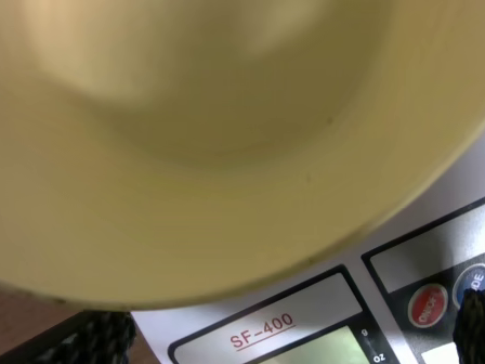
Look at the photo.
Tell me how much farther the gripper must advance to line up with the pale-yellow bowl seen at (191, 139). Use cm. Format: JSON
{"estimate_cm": 1.5}
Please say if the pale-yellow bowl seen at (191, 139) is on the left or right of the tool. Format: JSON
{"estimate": "left"}
